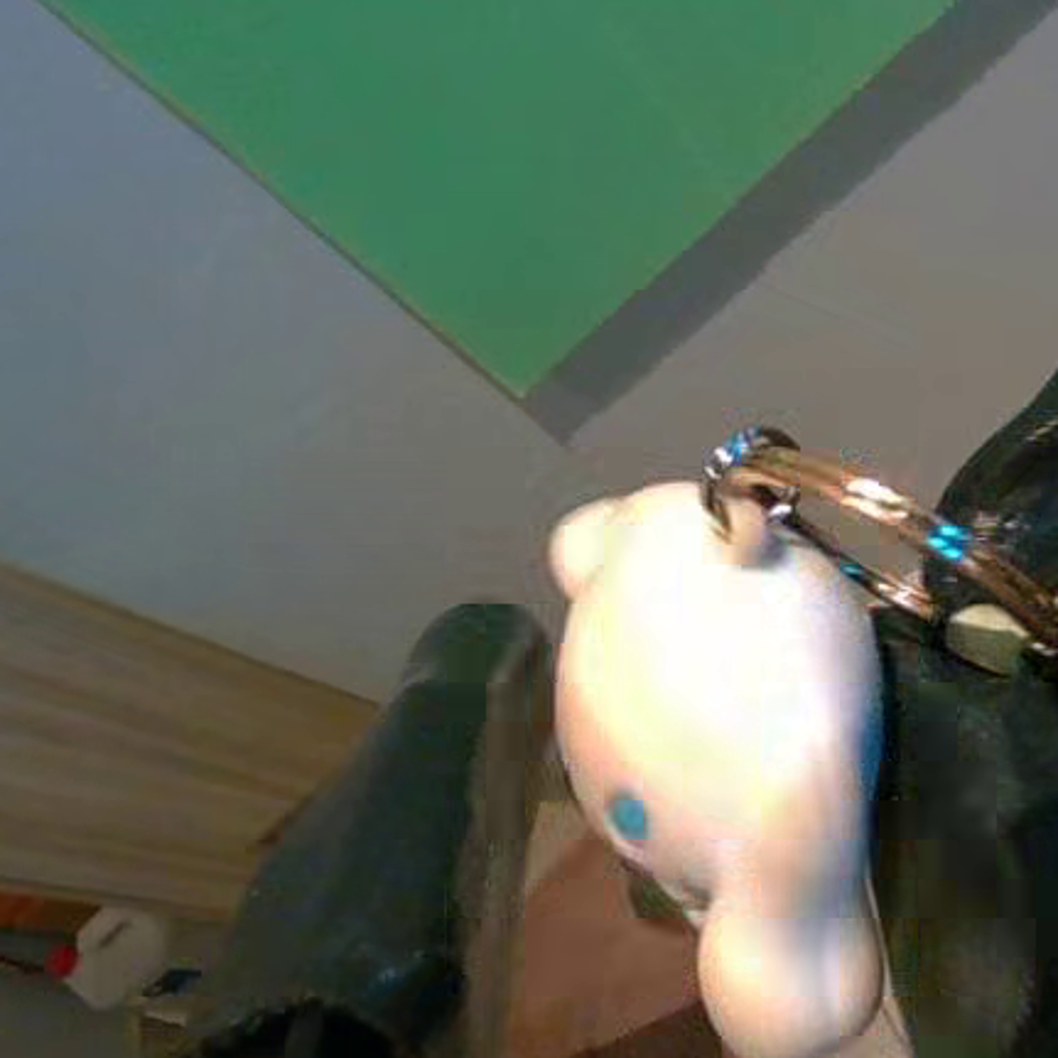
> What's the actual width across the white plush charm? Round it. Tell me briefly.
The white plush charm: about 1 in.
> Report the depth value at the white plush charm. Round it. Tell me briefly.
The camera is 3 in from the white plush charm.
